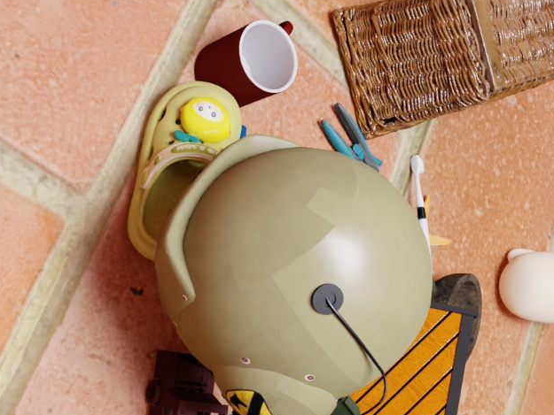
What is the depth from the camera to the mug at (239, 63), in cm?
84.5
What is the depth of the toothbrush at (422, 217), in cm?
101.2
